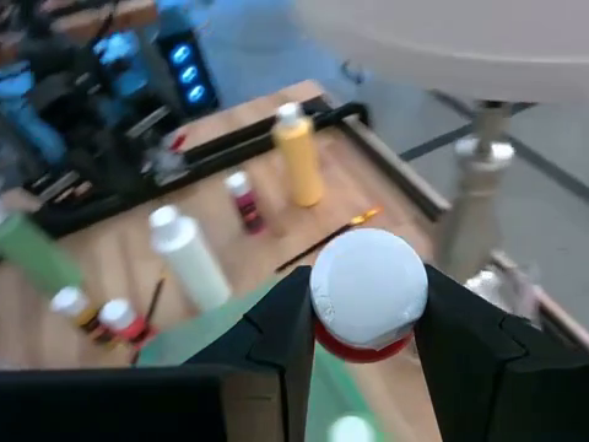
> need width of the white cap at column 368, row 276
Give it in m. Round it.
0.03 meters
> Looking at this photo, what's the depth of the small red paint bottle at column 238, row 184, in m? Round it.
0.53 meters
> Who's closer to the camera, the white cap at column 368, row 276 or the green bottle at column 11, row 237?
the white cap
